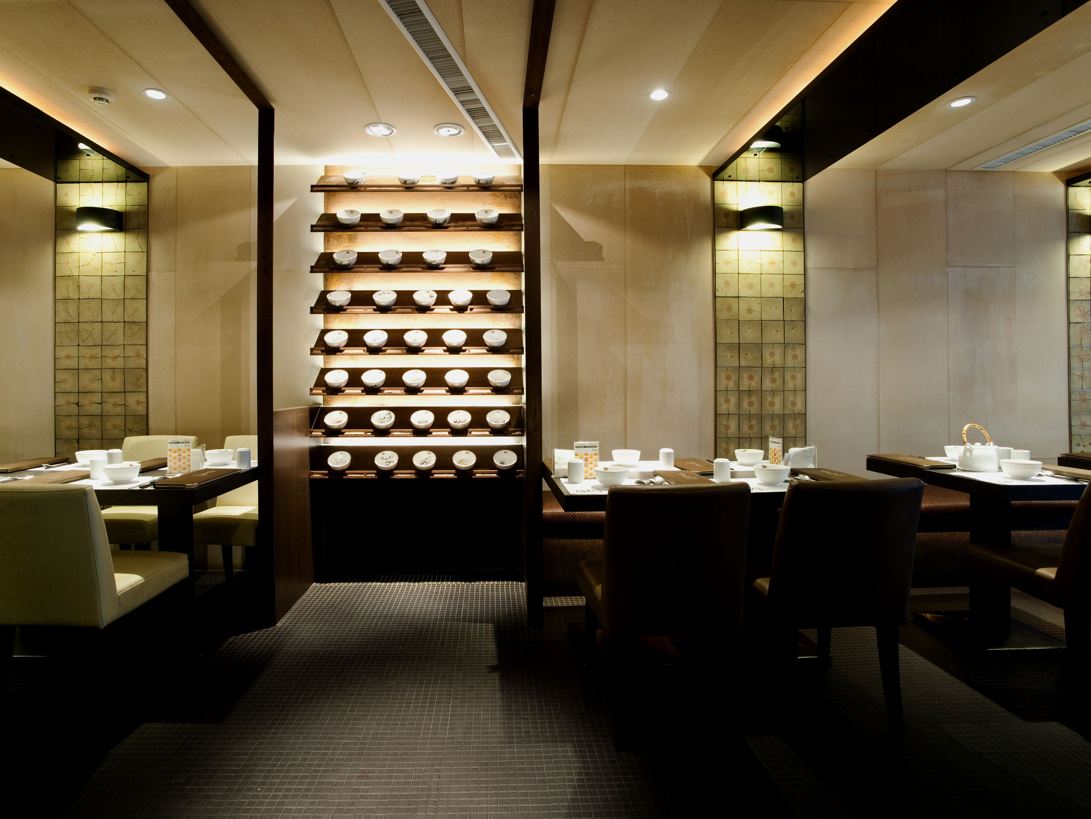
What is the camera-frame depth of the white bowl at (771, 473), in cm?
234.1
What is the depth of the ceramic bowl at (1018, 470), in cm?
230.5
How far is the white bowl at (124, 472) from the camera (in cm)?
244.4
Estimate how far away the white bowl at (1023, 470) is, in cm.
230.5
